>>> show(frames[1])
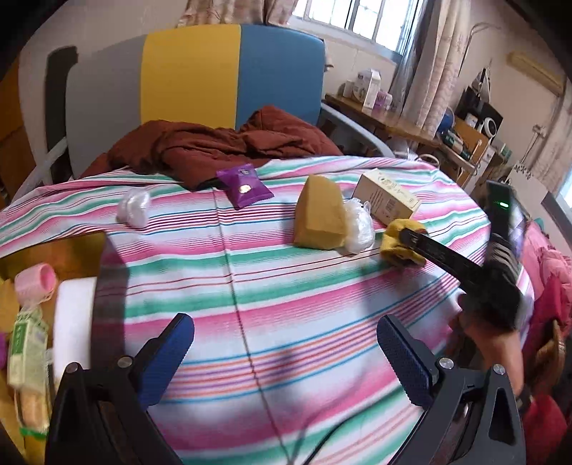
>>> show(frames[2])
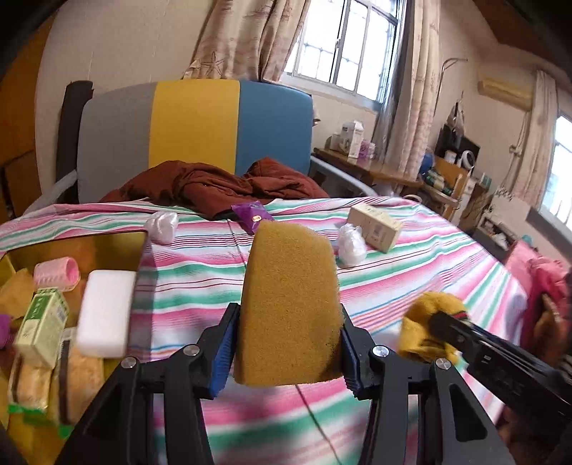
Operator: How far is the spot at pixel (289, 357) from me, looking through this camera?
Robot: Somewhere near 8.1cm.
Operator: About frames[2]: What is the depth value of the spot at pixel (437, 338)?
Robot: Roughly 13.2cm.
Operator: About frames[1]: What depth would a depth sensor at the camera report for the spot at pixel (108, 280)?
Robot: Looks like 13.5cm.
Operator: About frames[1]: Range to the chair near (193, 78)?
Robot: Approximately 56.6cm.
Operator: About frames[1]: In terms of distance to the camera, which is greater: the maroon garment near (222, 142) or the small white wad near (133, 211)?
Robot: The maroon garment is more distant.
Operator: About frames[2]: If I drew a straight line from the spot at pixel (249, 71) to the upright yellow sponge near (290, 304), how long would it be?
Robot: 117.4cm or so.
